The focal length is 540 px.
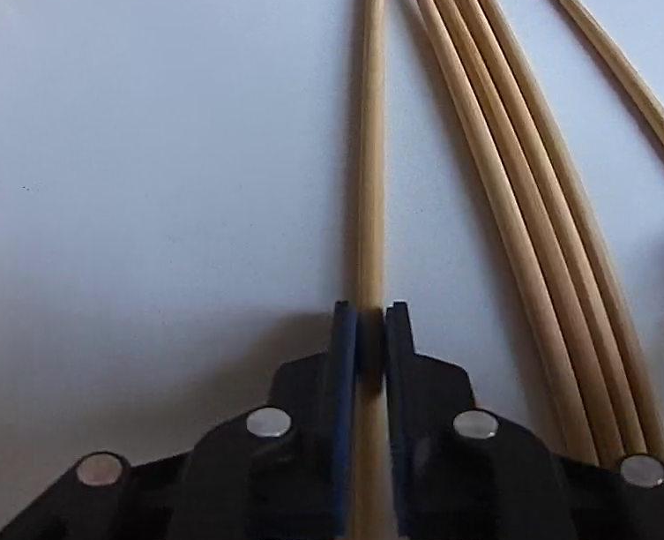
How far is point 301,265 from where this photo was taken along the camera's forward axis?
137 millimetres

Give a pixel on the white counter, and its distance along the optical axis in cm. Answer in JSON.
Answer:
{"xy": [106, 122], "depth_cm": 15.0}

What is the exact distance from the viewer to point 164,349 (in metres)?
0.133

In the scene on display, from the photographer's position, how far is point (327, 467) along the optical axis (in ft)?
0.258

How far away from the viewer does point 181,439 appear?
128 mm

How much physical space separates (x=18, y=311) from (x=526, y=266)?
0.139 meters

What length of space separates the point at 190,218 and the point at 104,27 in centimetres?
7.9

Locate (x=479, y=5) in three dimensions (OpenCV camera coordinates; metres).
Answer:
(0.046, -0.082, 0.151)

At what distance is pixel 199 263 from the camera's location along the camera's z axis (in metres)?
0.138

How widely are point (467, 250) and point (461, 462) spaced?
0.069 metres

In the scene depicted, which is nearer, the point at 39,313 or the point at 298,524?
the point at 298,524

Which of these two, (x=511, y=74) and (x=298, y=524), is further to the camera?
(x=511, y=74)

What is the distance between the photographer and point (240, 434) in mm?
81

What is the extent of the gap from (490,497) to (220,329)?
8.3cm

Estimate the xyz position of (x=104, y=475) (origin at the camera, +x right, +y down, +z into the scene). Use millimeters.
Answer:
(-35, 32, 74)

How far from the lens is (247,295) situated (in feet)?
0.445

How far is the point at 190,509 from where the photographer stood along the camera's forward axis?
0.066 meters
